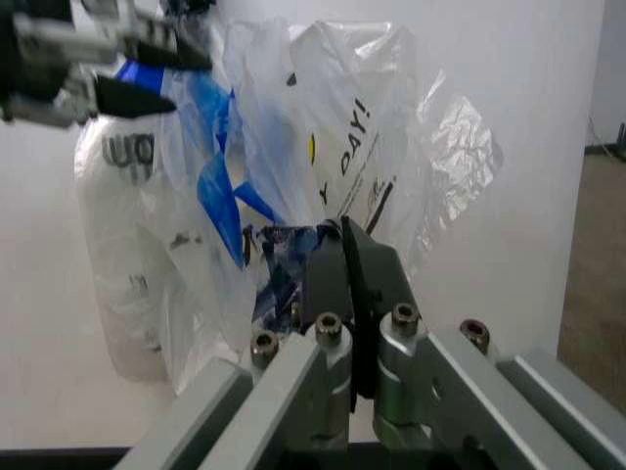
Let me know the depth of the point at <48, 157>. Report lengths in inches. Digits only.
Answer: 18.4
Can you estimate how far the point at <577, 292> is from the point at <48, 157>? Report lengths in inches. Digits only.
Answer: 52.4
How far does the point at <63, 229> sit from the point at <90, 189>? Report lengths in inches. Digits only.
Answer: 5.1
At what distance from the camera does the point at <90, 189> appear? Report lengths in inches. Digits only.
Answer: 16.4
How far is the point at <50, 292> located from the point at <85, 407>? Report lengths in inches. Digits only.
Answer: 6.8
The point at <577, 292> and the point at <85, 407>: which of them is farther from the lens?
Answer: point at <577, 292>
